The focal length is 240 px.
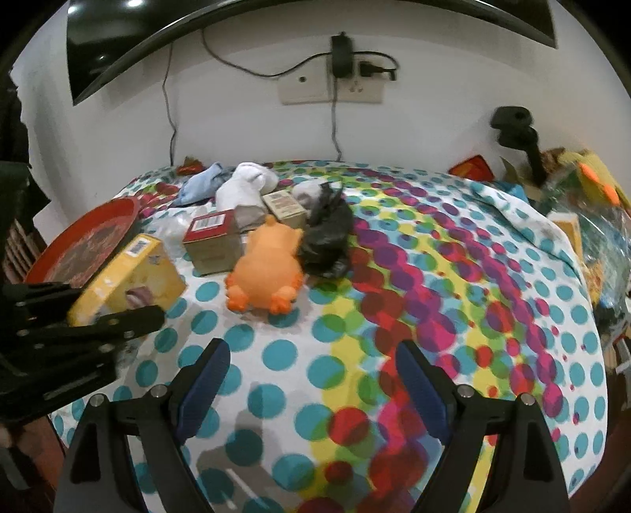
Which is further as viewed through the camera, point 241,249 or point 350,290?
point 241,249

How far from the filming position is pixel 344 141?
0.38m

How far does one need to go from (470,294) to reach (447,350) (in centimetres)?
6.5

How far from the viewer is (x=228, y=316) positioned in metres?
0.19

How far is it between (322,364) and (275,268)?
0.07m

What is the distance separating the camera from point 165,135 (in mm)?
414

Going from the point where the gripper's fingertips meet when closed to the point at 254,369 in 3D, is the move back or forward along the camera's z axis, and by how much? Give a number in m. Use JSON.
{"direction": "forward", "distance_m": 0.024}

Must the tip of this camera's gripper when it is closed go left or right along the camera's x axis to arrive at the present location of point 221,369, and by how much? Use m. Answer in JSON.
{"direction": "left", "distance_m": 0.043}

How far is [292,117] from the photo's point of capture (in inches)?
14.33

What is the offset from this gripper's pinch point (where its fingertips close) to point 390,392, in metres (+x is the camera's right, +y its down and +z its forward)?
(0.049, 0.039, 0.005)

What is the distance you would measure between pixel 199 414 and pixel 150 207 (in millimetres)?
418

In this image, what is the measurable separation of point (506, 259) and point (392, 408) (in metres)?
0.21

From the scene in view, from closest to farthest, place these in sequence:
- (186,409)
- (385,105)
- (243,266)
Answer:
(186,409), (243,266), (385,105)

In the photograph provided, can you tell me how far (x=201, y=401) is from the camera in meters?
0.07

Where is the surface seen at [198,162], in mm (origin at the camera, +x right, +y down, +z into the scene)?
(-248, -240, 454)

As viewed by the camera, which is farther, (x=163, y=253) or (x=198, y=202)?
(x=198, y=202)

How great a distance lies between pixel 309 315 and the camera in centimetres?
18.3

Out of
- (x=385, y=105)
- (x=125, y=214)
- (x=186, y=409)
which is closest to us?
(x=186, y=409)

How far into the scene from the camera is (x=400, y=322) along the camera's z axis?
170 millimetres

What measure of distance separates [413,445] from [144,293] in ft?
0.65

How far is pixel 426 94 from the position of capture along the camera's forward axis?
0.28 metres

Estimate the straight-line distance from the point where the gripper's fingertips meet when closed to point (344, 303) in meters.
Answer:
0.07

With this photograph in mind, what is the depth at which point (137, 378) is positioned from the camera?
14.5 cm

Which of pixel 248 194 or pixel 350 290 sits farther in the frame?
pixel 248 194

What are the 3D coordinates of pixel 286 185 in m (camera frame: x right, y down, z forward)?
(-0.036, -0.130, 0.348)

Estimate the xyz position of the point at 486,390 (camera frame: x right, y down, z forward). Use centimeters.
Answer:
(12.1, 8.1, 12.0)

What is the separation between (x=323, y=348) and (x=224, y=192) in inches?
7.87
